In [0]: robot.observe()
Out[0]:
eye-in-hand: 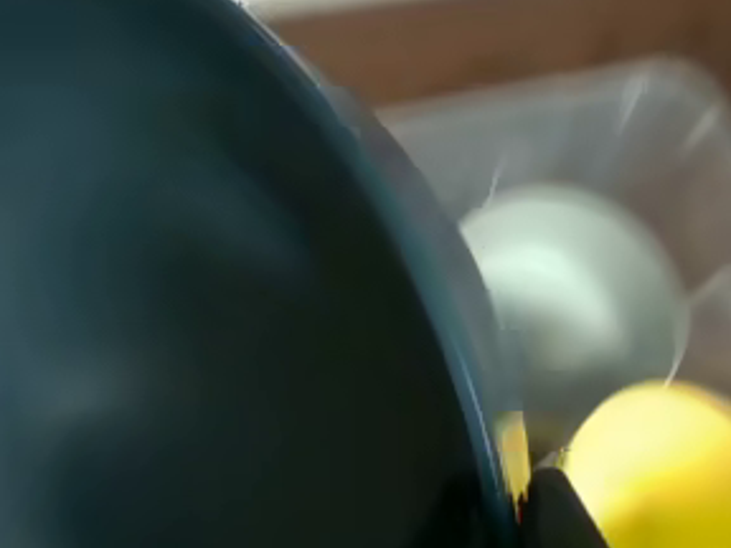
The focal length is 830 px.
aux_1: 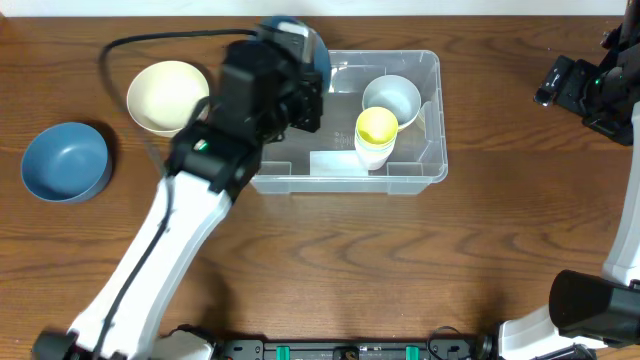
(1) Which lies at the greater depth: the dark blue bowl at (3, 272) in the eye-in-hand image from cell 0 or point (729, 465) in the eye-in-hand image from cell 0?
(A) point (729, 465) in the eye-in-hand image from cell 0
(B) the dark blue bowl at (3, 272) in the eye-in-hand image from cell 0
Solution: (A) point (729, 465) in the eye-in-hand image from cell 0
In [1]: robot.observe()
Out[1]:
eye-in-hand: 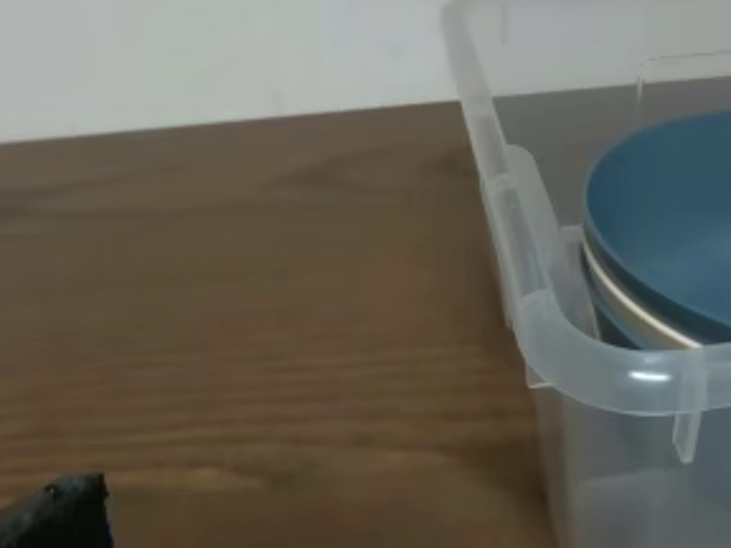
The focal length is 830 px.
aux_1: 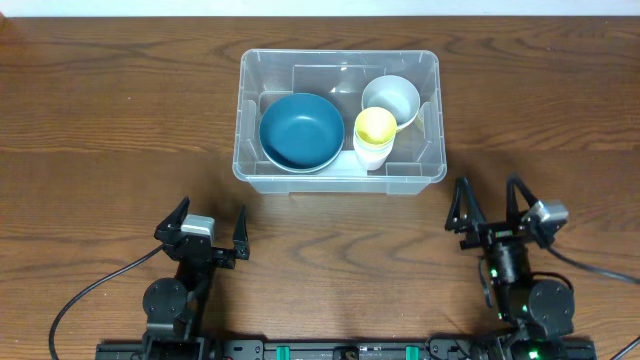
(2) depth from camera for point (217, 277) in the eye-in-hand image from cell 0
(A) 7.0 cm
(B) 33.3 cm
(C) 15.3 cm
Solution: (C) 15.3 cm
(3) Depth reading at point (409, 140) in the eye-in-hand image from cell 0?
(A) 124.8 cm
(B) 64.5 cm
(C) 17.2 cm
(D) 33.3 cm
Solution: (D) 33.3 cm
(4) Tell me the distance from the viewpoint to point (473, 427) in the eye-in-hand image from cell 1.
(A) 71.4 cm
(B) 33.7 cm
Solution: (B) 33.7 cm
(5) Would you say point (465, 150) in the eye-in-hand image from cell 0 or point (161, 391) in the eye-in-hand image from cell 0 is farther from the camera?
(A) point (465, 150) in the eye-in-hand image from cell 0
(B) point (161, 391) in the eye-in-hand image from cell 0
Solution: (A) point (465, 150) in the eye-in-hand image from cell 0
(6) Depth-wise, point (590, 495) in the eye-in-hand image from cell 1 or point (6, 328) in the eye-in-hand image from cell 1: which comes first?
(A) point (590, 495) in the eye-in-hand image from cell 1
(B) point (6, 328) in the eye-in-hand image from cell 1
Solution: (A) point (590, 495) in the eye-in-hand image from cell 1
